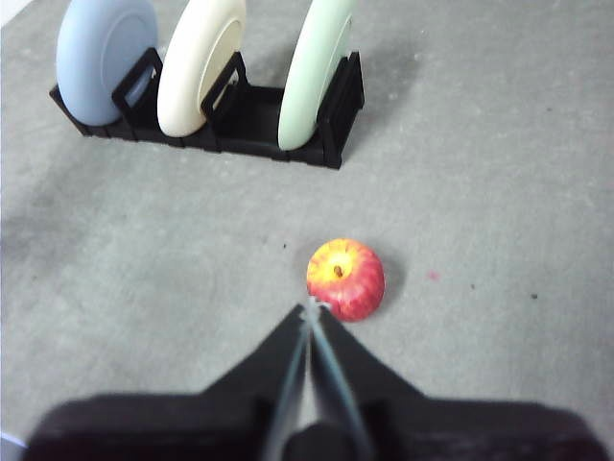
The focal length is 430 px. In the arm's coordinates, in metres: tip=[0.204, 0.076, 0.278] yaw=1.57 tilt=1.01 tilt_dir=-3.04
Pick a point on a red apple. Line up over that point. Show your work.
Red apple: at (345, 279)
Spot straight below the gripper: (367, 458)
Offset right in the image ~ -0.006 m
Offset up in the image ~ 0.127 m
Image right, in the arm's axes = (cos(yaw), sin(yaw)) = (cos(1.57), sin(1.57)) = (0.001, 1.000)
Image up, in the arm's axes = (-sin(yaw), cos(yaw)) = (-1.000, 0.001)
Move = offset right * image right + offset up * image up = -0.006 * (0.001, 1.000) + 0.127 * (-1.000, 0.001) = (-0.127, -0.006) m
Target = tip + move = (0.204, 0.076) + (-0.127, -0.006) = (0.077, 0.070) m
Length of the move = sqrt((-0.127)**2 + (-0.006)**2) = 0.127 m
Lined up already (within 0.02 m)? 0.127 >= 0.02, so no
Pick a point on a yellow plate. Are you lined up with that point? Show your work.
Yellow plate: at (200, 65)
Spot straight below the gripper: (367, 458)
Offset right in the image ~ -0.140 m
Offset up in the image ~ 0.342 m
Image right, in the arm's axes = (cos(yaw), sin(yaw)) = (cos(1.57), sin(1.57)) = (0.001, 1.000)
Image up, in the arm's axes = (-sin(yaw), cos(yaw)) = (-1.000, 0.001)
Move = offset right * image right + offset up * image up = -0.140 * (0.001, 1.000) + 0.342 * (-1.000, 0.001) = (-0.342, -0.140) m
Target = tip + move = (0.204, 0.076) + (-0.342, -0.140) = (-0.138, -0.064) m
Length of the move = sqrt((-0.342)**2 + (-0.140)**2) = 0.370 m
Lined up (within 0.02 m)? 0.370 >= 0.02, so no
